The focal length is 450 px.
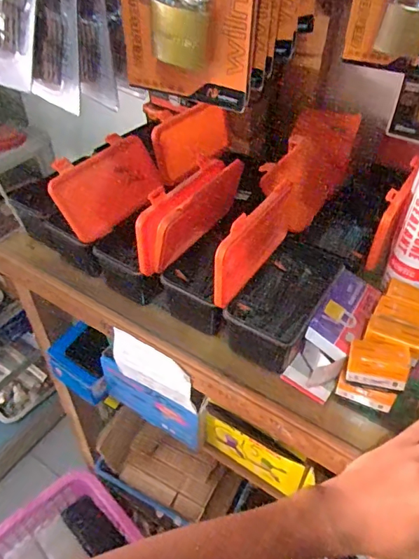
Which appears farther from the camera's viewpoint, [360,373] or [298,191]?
[298,191]

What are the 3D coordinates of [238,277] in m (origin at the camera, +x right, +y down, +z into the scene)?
(0.029, -0.002, 0.445)

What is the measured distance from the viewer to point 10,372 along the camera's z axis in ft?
4.651

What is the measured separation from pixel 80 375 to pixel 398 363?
538mm

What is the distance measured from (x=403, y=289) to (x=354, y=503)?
21.1cm

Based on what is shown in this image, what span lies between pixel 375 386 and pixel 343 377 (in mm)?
28

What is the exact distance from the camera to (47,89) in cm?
24.5

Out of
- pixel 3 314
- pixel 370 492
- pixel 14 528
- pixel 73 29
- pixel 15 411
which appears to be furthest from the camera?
pixel 15 411

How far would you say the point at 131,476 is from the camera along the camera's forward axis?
0.863 metres

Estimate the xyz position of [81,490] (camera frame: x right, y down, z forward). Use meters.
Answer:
(-0.280, 0.462, 0.978)

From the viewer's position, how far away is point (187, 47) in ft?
0.730

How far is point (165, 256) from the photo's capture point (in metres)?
0.454

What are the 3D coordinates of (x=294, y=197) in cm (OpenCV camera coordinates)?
(10.1, -9.7, 53.1)

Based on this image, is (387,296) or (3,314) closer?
(387,296)

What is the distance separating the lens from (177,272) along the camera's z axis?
49.3 centimetres

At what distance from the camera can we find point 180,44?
0.222m

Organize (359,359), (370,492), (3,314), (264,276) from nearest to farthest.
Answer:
1. (370,492)
2. (359,359)
3. (264,276)
4. (3,314)

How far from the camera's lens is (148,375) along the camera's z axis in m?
0.537

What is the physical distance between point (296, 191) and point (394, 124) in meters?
0.183

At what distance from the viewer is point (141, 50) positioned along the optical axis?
234 millimetres

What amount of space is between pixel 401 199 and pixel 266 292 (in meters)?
0.166

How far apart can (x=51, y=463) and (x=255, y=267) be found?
147.8 cm
